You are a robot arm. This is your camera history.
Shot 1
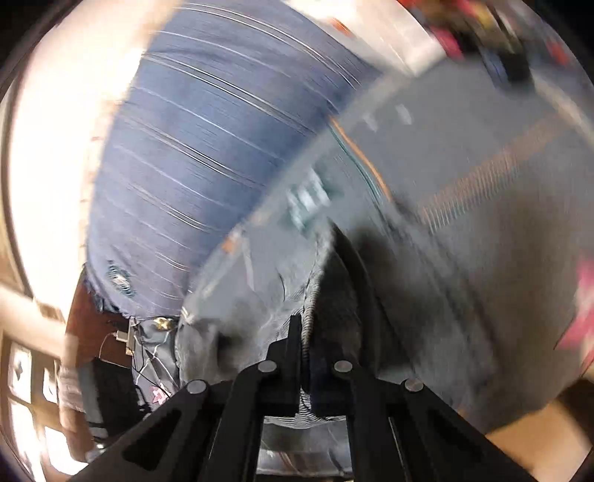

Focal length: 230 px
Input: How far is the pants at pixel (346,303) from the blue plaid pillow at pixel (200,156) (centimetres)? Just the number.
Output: 43
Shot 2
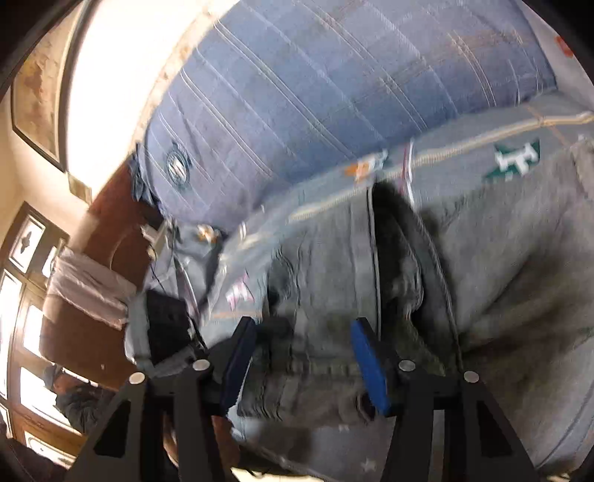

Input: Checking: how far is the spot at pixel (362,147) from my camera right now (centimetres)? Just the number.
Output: 38
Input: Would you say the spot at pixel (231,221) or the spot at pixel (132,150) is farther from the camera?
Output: spot at pixel (132,150)
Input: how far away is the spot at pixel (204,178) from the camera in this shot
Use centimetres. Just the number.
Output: 55
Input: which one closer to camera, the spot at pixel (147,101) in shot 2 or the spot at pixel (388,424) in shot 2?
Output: spot at pixel (388,424) in shot 2
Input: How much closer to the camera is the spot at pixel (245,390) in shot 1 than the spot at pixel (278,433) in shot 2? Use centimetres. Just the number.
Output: 15
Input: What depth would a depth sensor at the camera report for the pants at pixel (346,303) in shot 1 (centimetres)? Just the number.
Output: 15
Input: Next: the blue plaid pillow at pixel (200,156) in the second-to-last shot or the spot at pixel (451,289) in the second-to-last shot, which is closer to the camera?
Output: spot at pixel (451,289) in the second-to-last shot
